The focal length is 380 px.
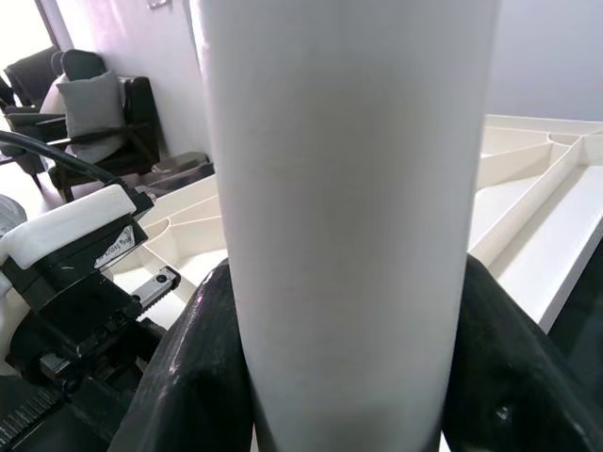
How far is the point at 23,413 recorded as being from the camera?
178mm

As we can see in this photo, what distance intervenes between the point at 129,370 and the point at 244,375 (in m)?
0.166

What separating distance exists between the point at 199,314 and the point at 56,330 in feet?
0.453

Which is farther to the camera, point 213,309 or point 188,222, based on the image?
point 188,222

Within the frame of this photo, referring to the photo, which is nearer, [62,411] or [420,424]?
[420,424]

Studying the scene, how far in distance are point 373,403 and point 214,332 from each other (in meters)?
0.026

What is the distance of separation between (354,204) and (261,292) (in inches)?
0.71

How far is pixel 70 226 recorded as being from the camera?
0.149 m

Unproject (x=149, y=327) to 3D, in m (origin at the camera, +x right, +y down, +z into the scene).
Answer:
(-0.078, 0.055, 0.197)

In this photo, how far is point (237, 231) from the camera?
5.5cm

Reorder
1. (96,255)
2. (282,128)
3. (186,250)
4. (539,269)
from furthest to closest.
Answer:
(186,250)
(539,269)
(96,255)
(282,128)

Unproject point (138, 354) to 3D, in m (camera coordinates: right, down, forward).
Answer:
(-0.086, 0.070, 0.201)

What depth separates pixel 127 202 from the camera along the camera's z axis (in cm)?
16.6

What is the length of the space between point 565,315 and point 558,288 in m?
0.015

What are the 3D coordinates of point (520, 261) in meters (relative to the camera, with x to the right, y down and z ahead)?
(0.142, 0.025, 0.243)

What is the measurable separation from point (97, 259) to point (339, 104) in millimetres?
143

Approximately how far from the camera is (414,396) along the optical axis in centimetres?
5.7

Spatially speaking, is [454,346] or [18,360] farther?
[18,360]

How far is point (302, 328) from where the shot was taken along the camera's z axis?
0.174ft

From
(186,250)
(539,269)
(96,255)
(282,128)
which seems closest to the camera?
(282,128)

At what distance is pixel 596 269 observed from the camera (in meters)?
0.238

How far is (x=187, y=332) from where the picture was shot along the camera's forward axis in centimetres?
6.0

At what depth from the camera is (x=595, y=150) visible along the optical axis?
361 millimetres
